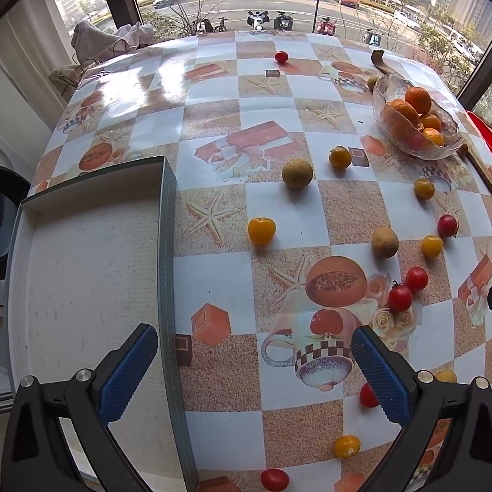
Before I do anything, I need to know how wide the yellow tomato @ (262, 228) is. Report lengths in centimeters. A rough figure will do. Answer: 2 centimeters
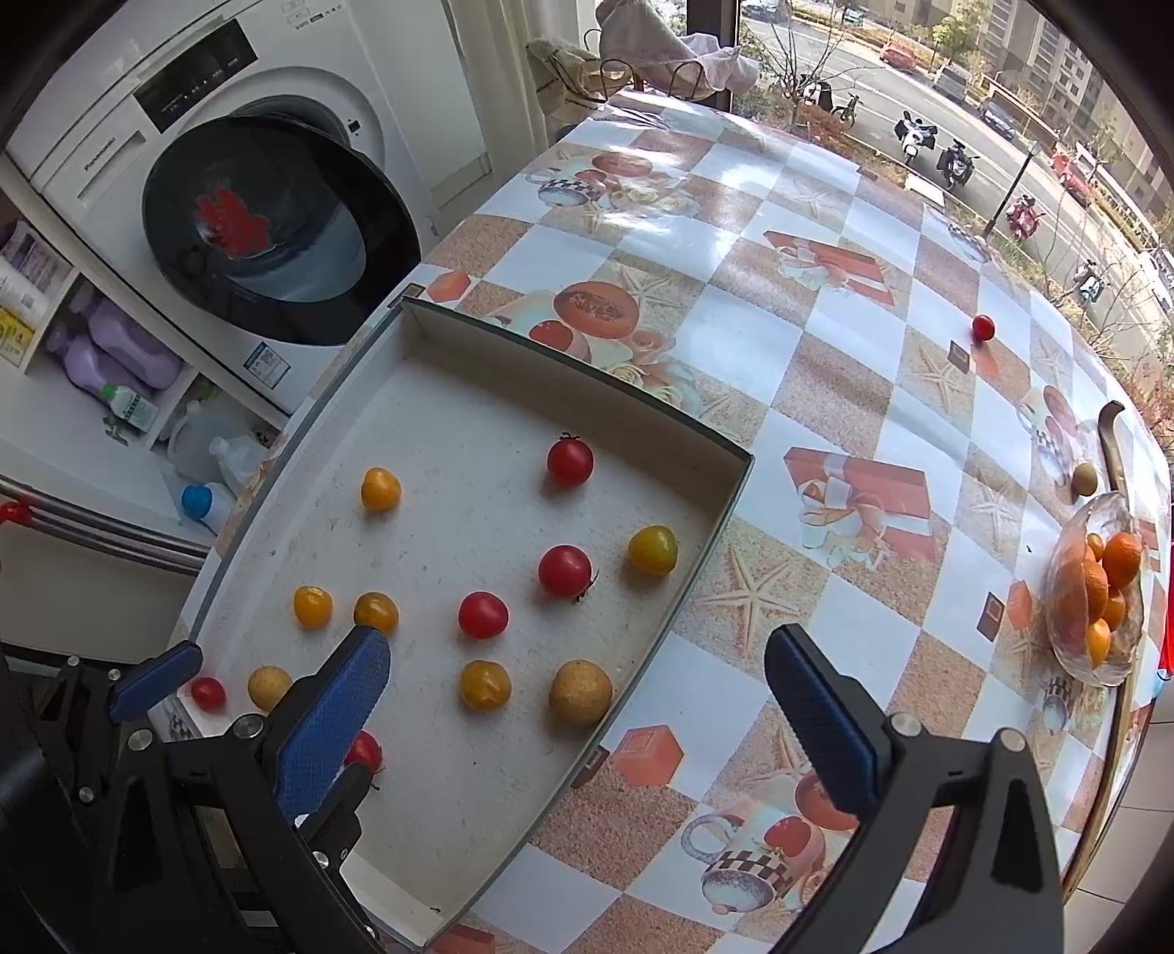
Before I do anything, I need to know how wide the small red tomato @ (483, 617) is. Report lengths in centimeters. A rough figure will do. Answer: 2 centimeters
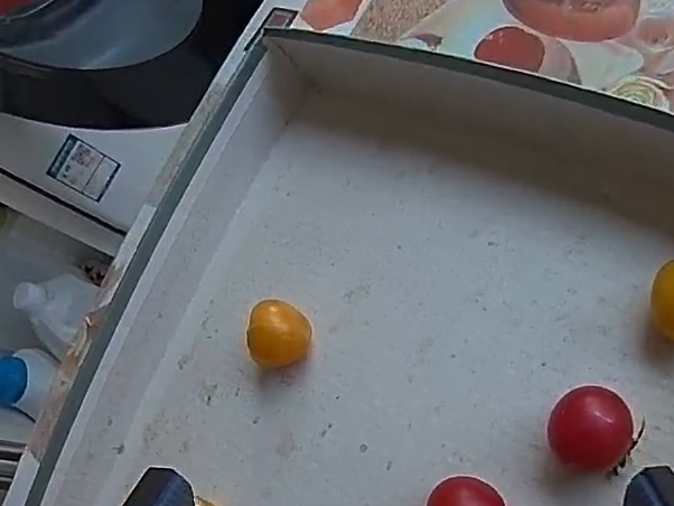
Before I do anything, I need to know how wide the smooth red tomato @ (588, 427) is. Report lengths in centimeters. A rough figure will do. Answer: 2 centimeters
